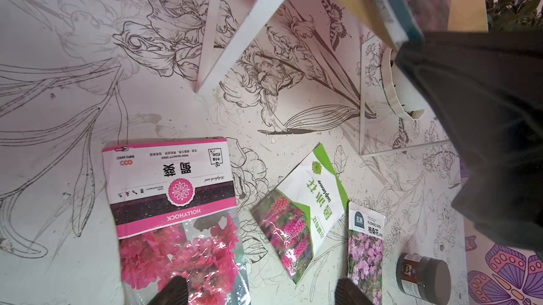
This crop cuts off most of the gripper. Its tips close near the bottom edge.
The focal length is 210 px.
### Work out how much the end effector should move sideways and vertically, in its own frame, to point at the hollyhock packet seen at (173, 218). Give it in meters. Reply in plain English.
Aligning the claw with the hollyhock packet seen at (173, 218) in the end effector's frame takes 0.082 meters left and 0.038 meters down.

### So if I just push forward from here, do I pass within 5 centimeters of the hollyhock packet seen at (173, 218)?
no

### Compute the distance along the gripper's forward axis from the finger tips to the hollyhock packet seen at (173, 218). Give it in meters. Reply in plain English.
In the pointing direction, the distance still to close between the jaws and the hollyhock packet seen at (173, 218) is 0.092 meters.

